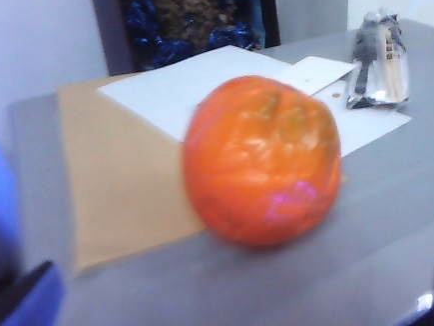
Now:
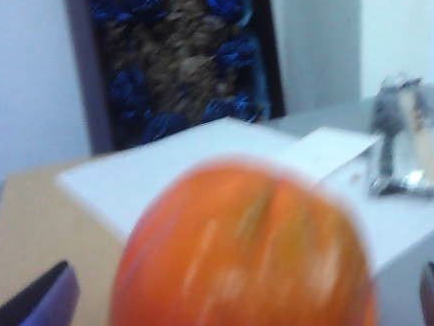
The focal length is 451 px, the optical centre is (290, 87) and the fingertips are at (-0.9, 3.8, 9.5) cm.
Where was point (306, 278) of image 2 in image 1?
[300, 142]
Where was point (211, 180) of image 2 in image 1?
[241, 86]
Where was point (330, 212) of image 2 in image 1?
[315, 106]
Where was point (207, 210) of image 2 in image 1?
[240, 104]
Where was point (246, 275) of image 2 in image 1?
[265, 141]
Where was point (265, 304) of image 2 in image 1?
[276, 157]
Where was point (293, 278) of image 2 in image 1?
[292, 142]
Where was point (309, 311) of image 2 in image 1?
[301, 161]
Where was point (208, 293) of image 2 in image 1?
[242, 151]
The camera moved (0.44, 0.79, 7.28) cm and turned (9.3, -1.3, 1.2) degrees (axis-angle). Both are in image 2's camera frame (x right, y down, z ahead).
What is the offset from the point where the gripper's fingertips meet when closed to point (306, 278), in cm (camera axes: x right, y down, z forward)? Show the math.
Same point in image 1: (300, 142)
Lens distortion: small
With the camera's turn undone = (300, 142) rotated by (-9.3, 1.3, -1.2) degrees = (313, 218)
Parallax in y = 218 - 278 = -60 px
Pixels from centre = 218 - 87 = 131 px
Depth = (focal length * move down - pixels from centre * move ahead) / parallax = (451 * 0.79 - 131 * 7.28) / (-60) = (356.29 - 953.68) / (-60) = -597.39 / (-60) = 10.0 cm
Right of the camera = (x - centre x) * depth / focal length = (306 - 290) * 10.0 / 451 = 0.4 cm
Down from the camera = (y - centre y) * depth / focal length = (278 - 87) * 10.0 / 451 = 4.2 cm
Offset = (right, down, depth) - fingertips = (0.4, 4.2, 10.0) - (-0.9, 3.8, 9.5) = (1.3, 0.4, 0.5) cm
Is that point where the fingertips would close? yes
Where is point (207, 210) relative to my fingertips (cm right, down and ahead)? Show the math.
Same point in image 1: (240, 104)
Lens distortion: small
With the camera's turn undone = (240, 104) rotated by (-9.3, 1.3, -1.2) degrees = (251, 179)
Parallax in x = 251 - 207 = 44 px
Pixels from centre = 251 - 290 = -39 px
Depth = (focal length * move right - pixels from centre * move ahead) / parallax = (451 * 0.44 - (-39) * 7.28) / 44 = (198.44 - (-283.92)) / 44 = 482.36 / 44 = 11.0 cm
Right of the camera = (x - centre x) * depth / focal length = (207 - 290) * 11.0 / 451 = -2.0 cm
Down from the camera = (y - centre y) * depth / focal length = (210 - 87) * 11.0 / 451 = 3.0 cm
Offset = (right, down, depth) - fingertips = (-2.0, 3.0, 11.0) - (-0.9, 3.8, 9.5) = (-1.1, -0.8, 1.5) cm
Is that point where the fingertips would close? no
